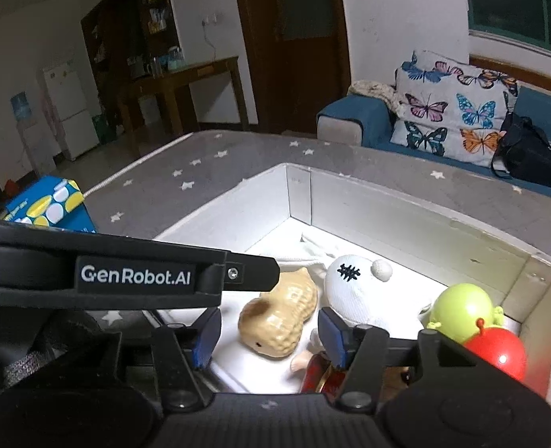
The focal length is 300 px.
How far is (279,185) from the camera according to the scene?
0.991ft

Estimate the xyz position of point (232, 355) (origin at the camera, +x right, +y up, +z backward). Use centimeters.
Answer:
(-3.2, -9.8, -20.5)

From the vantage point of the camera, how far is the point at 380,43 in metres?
1.518

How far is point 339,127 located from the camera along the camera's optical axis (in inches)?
44.31

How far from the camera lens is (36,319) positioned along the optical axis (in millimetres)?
84

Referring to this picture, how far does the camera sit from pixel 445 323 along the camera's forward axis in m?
0.159

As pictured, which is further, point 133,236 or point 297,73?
point 297,73

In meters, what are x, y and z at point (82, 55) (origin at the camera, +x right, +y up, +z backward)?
(-2.826, 2.578, -3.176)

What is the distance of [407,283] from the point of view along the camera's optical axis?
236mm

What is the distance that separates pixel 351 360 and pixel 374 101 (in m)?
1.365

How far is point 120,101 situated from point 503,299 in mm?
2748

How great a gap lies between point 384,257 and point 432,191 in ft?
0.538

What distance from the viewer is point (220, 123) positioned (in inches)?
106.71

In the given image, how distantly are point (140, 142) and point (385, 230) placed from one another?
3.479m

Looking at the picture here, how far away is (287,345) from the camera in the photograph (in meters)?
0.182

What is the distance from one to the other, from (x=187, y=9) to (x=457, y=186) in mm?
2786

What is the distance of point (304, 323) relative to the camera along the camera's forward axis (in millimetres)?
213

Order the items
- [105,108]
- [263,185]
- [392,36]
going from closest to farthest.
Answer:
[263,185] < [392,36] < [105,108]

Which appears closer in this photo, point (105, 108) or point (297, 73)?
point (297, 73)

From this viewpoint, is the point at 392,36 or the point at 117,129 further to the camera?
the point at 117,129

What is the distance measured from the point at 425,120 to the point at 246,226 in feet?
4.215

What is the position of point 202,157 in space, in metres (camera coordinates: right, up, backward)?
(-0.139, 0.129, -0.549)

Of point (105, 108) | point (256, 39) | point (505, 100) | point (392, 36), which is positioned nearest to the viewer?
point (505, 100)
